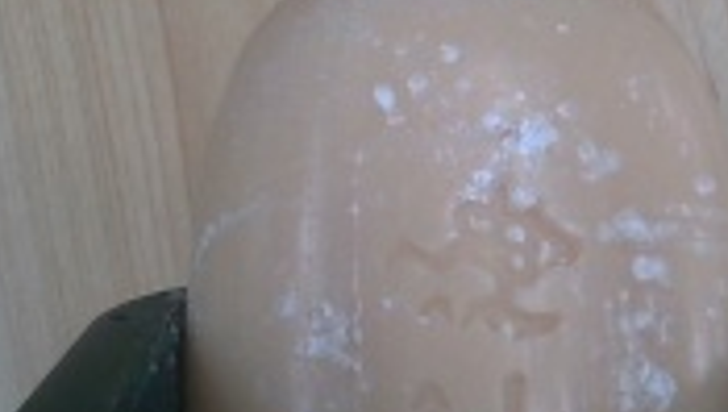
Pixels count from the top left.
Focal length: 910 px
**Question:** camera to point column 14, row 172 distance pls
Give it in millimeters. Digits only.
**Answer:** 156

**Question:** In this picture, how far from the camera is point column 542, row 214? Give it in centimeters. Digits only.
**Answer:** 8

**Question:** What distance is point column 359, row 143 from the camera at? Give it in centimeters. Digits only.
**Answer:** 8

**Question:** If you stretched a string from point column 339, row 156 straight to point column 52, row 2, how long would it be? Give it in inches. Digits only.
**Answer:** 4

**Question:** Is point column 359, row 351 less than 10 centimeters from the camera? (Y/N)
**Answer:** Y.

